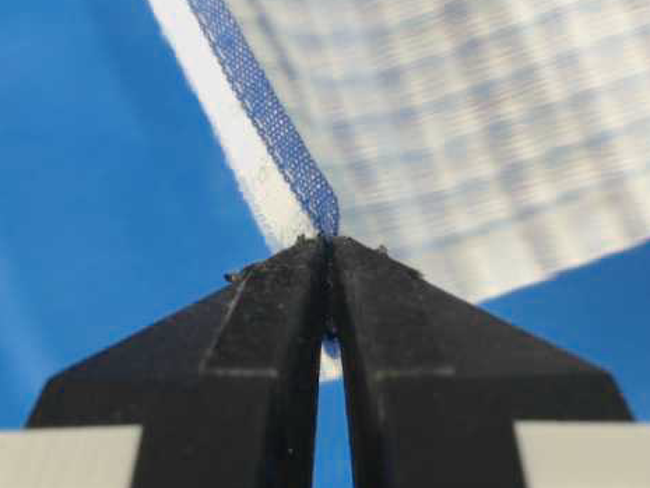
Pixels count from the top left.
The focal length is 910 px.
Give a pixel on the towel, and its distance along the optical axis in centimetres. Answer: 515,60, 27.2 cm
Would you say the spot at pixel 598,24 sits under 60 cm away from the camera? (yes/no) Answer: yes
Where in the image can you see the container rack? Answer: not visible
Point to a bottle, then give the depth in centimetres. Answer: not in view
